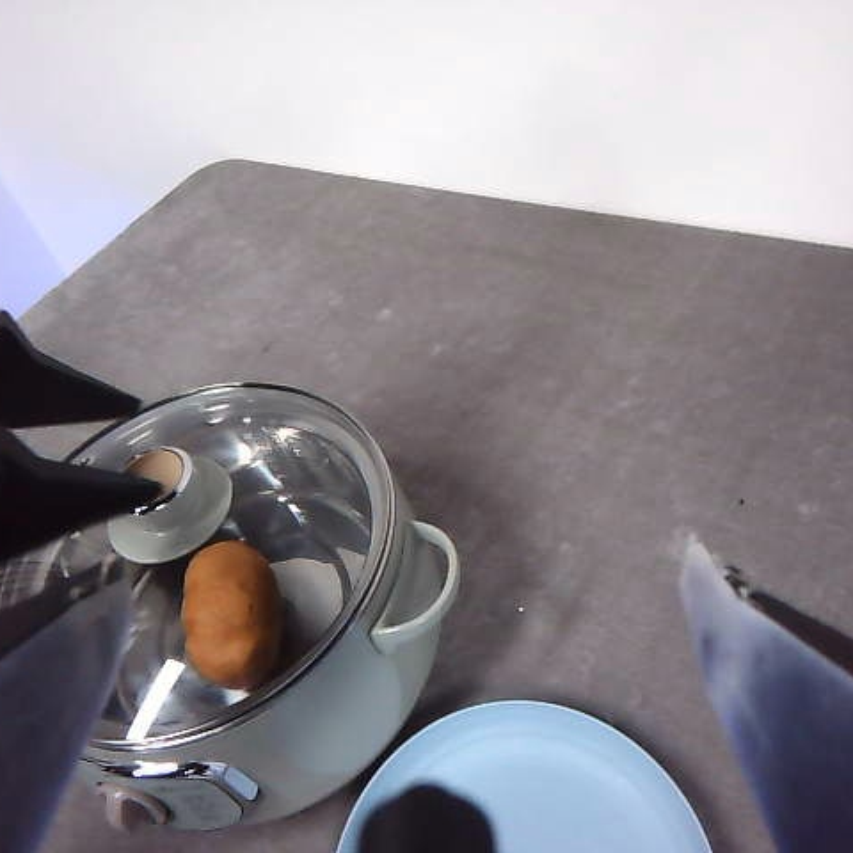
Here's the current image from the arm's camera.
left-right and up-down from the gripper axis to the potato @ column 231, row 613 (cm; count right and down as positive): (-11, +20)
